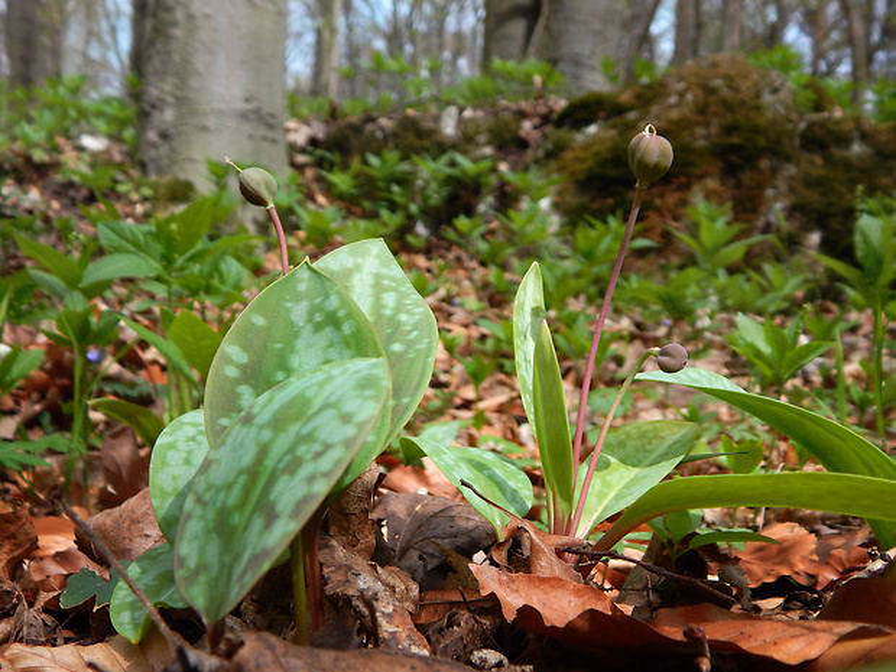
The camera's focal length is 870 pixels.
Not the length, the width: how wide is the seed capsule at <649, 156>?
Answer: 14 mm
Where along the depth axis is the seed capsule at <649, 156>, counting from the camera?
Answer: 284 mm
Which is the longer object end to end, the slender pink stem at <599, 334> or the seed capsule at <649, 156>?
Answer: the slender pink stem
